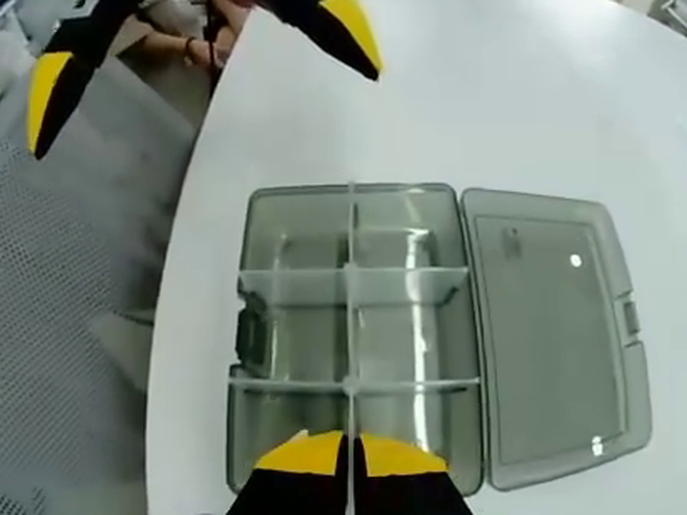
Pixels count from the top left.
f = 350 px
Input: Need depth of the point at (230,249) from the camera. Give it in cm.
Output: 23.1 cm
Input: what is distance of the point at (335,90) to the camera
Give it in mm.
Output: 295 mm
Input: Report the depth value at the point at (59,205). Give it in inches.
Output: 7.0 in
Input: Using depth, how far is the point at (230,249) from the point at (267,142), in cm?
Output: 9.7 cm
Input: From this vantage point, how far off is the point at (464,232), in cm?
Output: 17.9 cm
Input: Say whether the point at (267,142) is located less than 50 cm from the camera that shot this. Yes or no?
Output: Yes
